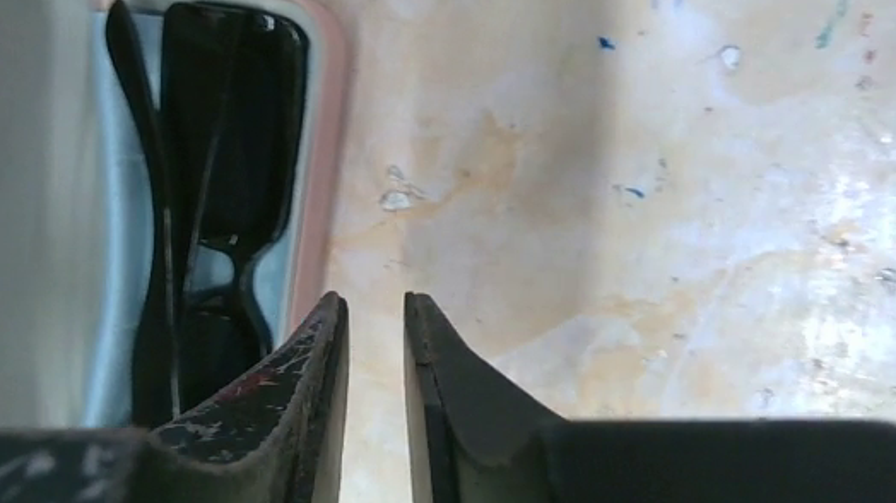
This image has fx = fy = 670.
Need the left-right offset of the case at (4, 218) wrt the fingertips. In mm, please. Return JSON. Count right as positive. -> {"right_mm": -88}
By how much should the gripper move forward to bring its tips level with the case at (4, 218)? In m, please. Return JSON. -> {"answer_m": 0.019}
